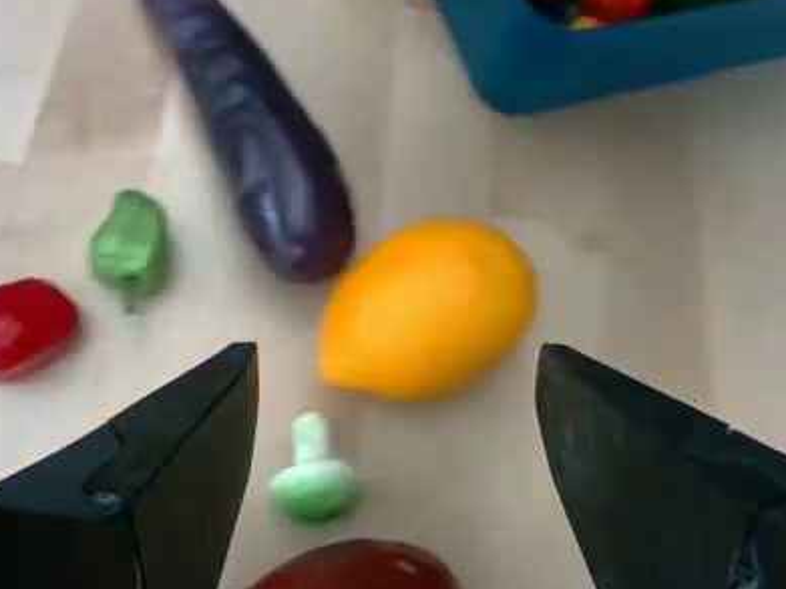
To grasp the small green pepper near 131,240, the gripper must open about 0.03 m.
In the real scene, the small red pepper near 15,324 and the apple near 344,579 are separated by 0.13 m, point to point.
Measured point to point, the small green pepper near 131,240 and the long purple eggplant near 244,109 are 0.06 m apart.
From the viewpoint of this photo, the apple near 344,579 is 0.17 m away.
